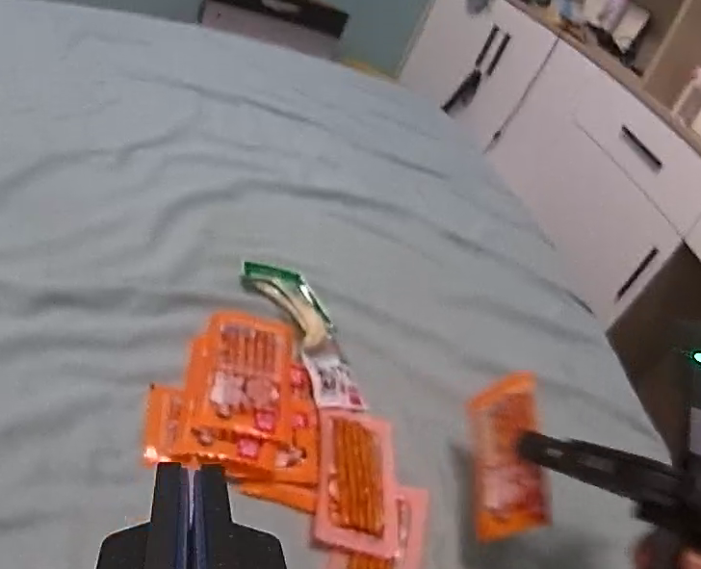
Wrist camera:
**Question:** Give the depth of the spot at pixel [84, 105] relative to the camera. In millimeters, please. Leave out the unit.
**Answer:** 583

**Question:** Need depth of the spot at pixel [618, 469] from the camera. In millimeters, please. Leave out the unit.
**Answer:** 298

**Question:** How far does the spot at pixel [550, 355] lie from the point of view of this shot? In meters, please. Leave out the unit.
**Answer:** 0.651

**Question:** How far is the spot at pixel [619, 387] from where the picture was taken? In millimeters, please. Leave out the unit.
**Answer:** 689

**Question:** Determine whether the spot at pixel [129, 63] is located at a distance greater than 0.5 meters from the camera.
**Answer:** yes

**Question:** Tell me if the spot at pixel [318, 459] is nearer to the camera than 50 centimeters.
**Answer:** yes

